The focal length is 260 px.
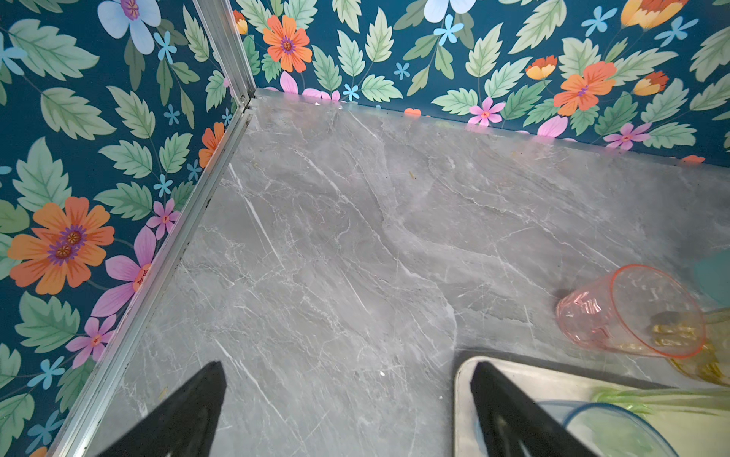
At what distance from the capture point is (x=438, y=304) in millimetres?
340

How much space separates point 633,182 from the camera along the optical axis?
42.2 cm

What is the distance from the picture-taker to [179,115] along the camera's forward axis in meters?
0.415

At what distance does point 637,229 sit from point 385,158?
0.397m

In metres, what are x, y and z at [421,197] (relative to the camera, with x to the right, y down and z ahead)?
(0.114, -0.050, 0.408)

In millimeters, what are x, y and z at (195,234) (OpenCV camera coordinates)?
(-228, 5, 378)

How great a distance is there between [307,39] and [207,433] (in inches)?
20.17

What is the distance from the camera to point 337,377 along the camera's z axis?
303 mm

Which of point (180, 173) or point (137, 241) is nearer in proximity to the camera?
point (137, 241)

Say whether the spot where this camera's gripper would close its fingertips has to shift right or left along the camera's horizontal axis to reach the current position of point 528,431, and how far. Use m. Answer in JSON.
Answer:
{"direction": "right", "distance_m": 0.047}

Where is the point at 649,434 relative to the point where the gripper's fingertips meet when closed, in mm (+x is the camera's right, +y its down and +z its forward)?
(194, 71, 70)

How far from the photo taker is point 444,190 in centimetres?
41.4

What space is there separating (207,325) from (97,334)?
0.161 meters

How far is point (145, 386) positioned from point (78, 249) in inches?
6.79

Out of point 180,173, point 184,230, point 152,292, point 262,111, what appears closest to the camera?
point 152,292

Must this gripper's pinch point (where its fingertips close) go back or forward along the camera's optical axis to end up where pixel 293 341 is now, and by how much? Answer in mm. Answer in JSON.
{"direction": "forward", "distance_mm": 225}

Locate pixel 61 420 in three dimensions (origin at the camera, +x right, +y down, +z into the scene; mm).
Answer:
(-360, 220, 316)

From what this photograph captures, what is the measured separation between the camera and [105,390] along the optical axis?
303 millimetres

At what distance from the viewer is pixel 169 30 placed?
14.51 inches

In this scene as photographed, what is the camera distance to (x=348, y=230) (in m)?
0.383

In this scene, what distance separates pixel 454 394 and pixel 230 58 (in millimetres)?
617

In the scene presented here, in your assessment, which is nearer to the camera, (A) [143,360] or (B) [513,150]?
(A) [143,360]

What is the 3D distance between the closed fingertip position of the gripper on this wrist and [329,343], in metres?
0.240

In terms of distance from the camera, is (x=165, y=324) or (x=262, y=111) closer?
(x=165, y=324)

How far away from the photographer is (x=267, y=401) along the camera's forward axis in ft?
0.960

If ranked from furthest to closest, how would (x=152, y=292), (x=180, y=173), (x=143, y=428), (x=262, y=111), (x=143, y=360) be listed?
(x=262, y=111), (x=180, y=173), (x=152, y=292), (x=143, y=360), (x=143, y=428)

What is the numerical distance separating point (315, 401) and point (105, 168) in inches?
14.60
